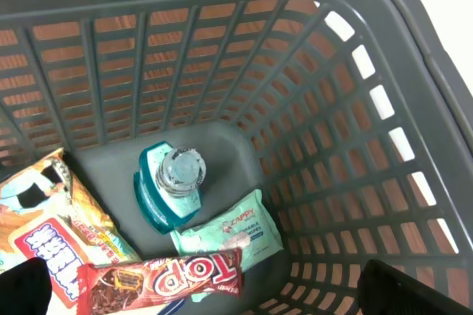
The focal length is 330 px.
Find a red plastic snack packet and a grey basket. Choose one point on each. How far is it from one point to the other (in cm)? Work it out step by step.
Red plastic snack packet: pixel (147, 283), depth ≈ 32.2 cm
Grey basket: pixel (294, 77), depth ≈ 31.7 cm
Difference across the image ≈ 24.9 cm
Depth difference = 32.2 − 31.7 = 0.5 cm
Distance = √(difference across the image² + depth difference²) = √(24.9² + 0.5²) = 24.9 cm
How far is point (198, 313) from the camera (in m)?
0.362
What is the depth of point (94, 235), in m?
0.337
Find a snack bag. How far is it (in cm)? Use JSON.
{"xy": [243, 228], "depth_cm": 38.0}
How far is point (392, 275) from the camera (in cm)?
8.1
